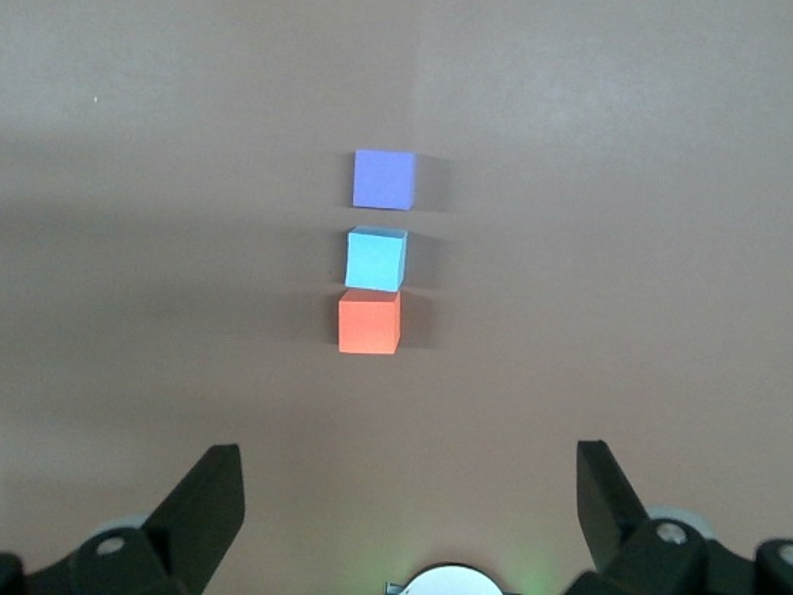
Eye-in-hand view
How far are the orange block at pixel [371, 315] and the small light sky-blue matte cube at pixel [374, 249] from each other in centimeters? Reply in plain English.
7.5 cm or so.
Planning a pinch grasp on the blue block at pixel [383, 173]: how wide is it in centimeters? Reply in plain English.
Probably around 6.4 cm.
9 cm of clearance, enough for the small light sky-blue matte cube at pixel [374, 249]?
Yes.
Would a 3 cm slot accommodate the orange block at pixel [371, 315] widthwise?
No.
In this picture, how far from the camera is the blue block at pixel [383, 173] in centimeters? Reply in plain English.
About 60.1 cm.
